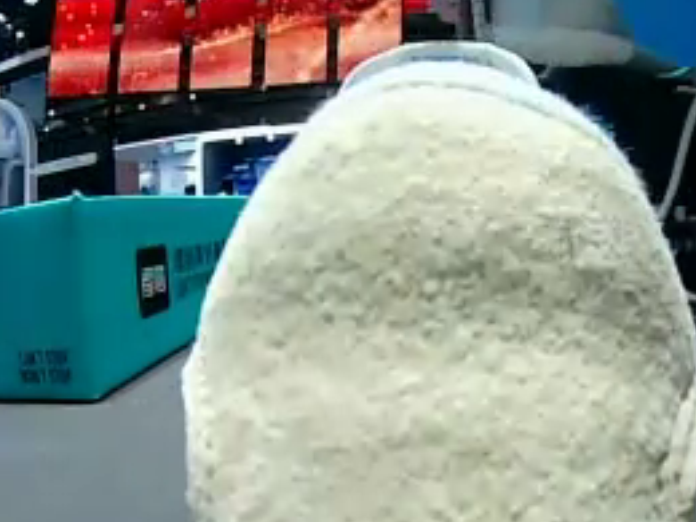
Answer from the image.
Operator: How much distance separates the camera from the spot at pixel (649, 33)? Use m.
Robot: 0.16 m
Operator: Given the spot at pixel (135, 210) and the spot at pixel (376, 22), return the one closer to the camera.
Robot: The spot at pixel (135, 210)
Operator: Is the spot at pixel (199, 54) farther from the camera than the spot at pixel (625, 384)?
Robot: Yep
